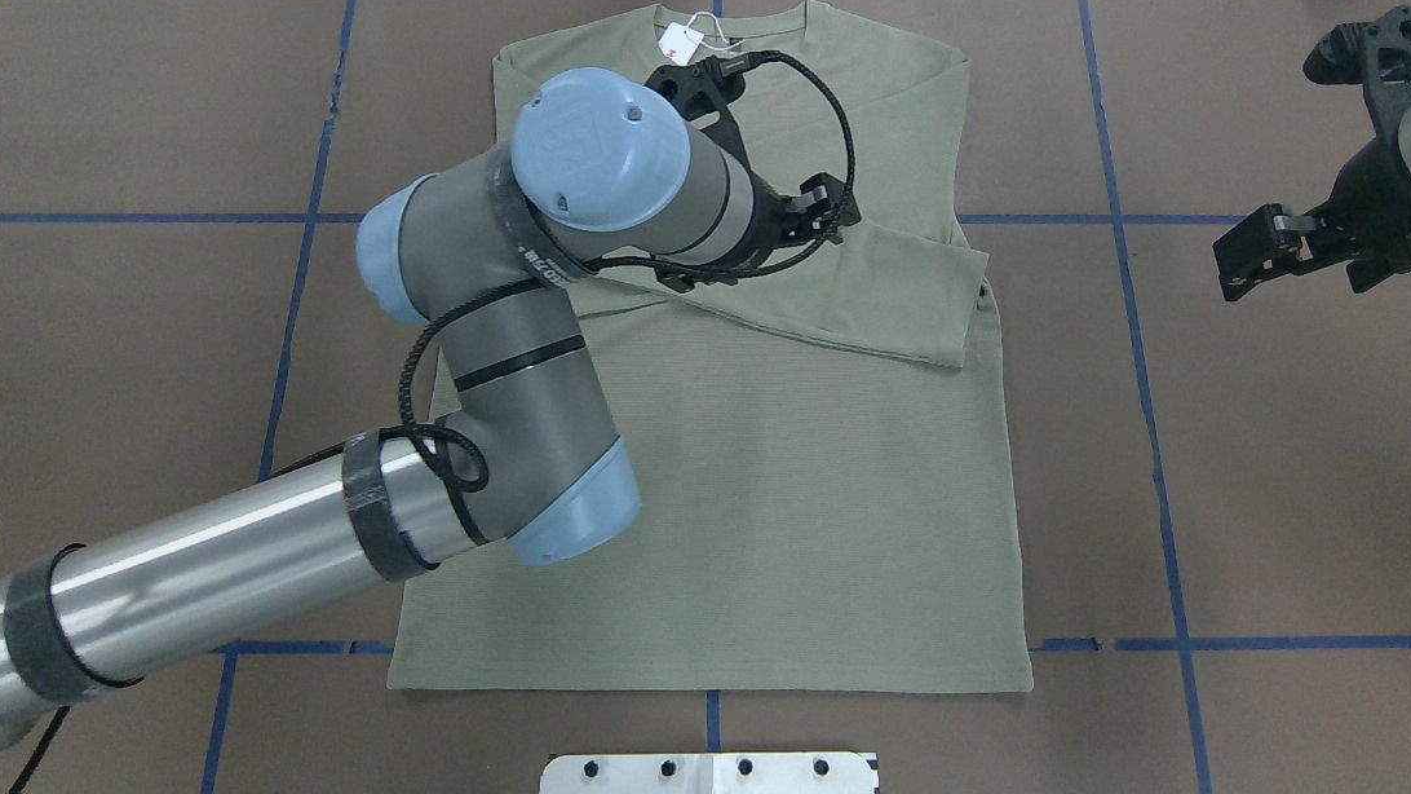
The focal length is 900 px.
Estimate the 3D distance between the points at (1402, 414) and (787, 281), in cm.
57.8
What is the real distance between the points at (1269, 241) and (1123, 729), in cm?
42.5
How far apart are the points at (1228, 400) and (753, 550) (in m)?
0.460
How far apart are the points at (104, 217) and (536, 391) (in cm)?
68.0
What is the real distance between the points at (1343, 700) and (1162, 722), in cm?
15.6
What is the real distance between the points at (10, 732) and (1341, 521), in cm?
96.9
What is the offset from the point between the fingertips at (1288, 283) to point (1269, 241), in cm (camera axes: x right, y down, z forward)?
-6.8, -2.1, -9.2
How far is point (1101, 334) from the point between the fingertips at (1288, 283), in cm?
22.7
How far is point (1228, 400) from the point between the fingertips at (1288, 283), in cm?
22.9
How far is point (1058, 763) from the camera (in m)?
0.730
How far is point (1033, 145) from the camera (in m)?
0.934
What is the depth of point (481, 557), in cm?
78.1
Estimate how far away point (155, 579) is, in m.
0.451
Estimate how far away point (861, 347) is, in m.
0.851
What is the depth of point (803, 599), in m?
0.767
